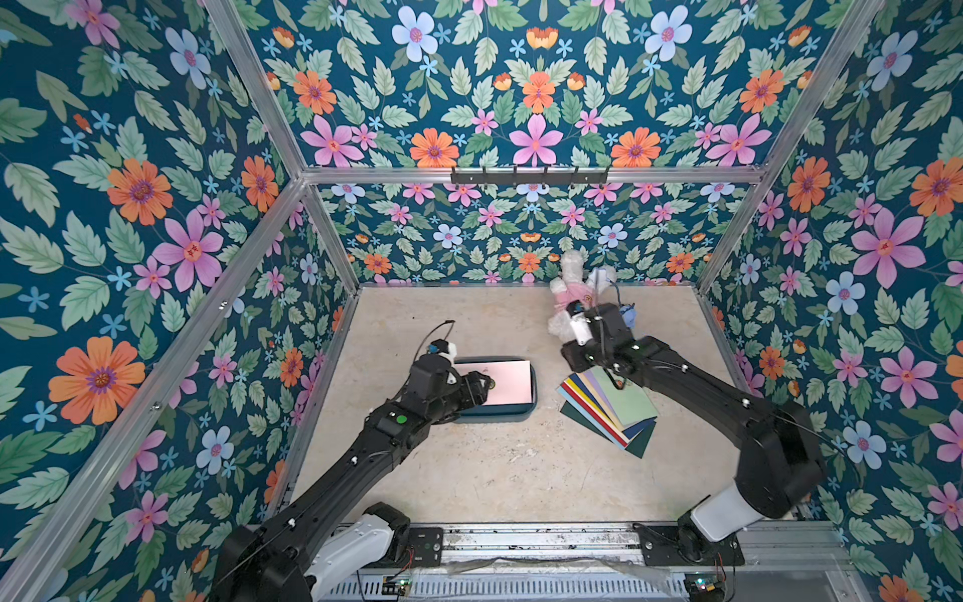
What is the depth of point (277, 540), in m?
0.411
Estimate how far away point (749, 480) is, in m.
0.473
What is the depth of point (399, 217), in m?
1.060
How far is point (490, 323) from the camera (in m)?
1.119
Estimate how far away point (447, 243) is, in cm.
113.6
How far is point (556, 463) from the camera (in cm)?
86.3
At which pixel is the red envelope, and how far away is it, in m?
(567, 388), 0.979 m
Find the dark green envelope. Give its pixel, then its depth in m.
(638, 448), 0.887 m
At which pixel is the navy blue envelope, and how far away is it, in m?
(629, 432), 0.895 m
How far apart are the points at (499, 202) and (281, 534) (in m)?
0.868
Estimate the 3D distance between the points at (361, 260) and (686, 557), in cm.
115.7
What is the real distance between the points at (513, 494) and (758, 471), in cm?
52.0
